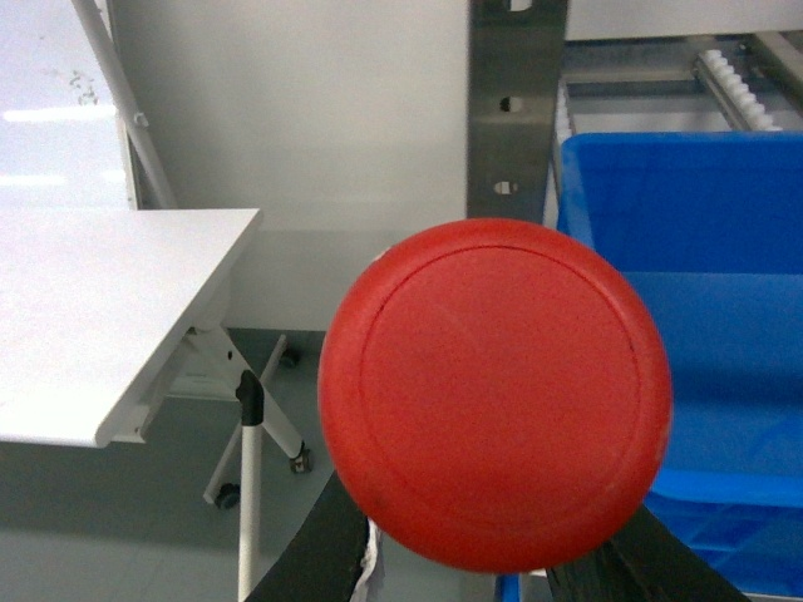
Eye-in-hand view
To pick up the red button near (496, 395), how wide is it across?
roughly 44 mm
